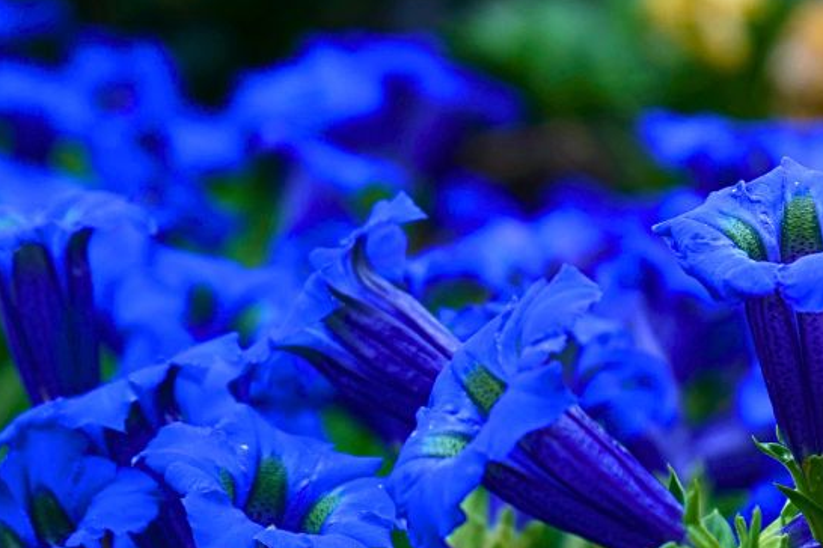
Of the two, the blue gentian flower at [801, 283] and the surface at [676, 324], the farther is the surface at [676, 324].
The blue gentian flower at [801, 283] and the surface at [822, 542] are 5.1 cm apart.
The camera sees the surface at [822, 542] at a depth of 59.3 cm.
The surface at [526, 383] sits 57.7 cm from the camera.
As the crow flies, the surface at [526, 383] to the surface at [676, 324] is 21.8 cm.
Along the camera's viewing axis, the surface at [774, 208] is 59.6 cm out.
